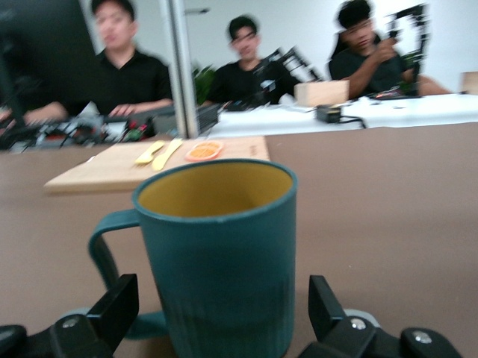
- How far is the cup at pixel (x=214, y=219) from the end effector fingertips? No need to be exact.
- 7 centimeters
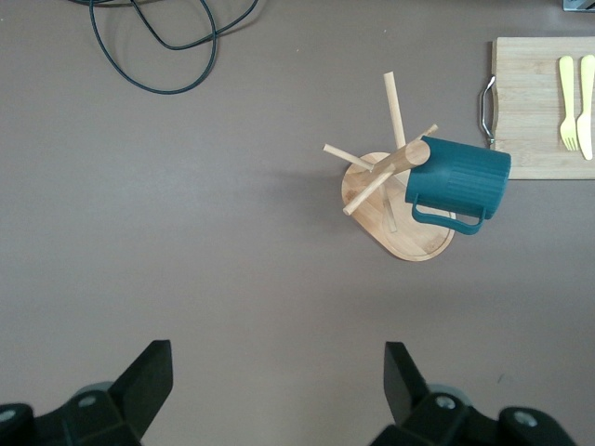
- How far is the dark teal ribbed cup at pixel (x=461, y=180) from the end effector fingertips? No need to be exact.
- 30 centimeters
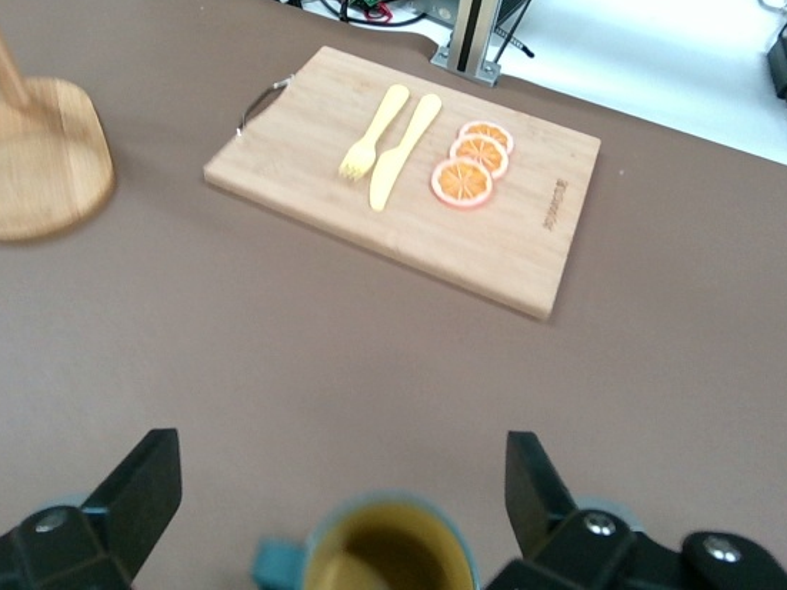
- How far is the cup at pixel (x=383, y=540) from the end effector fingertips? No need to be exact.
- 13 centimeters
